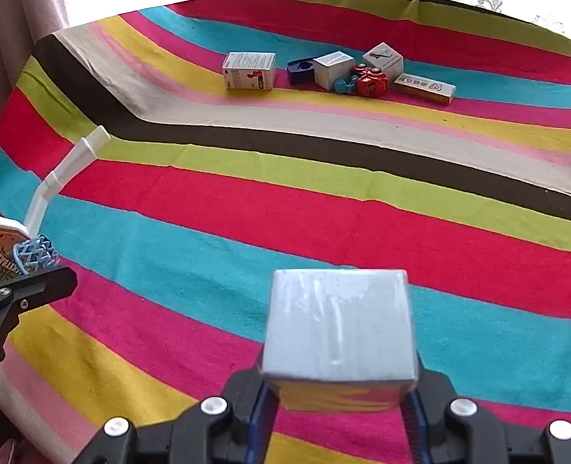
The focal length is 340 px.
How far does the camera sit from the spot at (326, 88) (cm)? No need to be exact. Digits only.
42
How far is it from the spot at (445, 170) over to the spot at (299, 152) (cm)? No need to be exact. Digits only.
13
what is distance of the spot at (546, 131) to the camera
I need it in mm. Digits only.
298
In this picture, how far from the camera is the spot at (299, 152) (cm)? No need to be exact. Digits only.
30
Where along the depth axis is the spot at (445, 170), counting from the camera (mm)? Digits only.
266
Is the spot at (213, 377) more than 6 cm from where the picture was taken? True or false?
True.
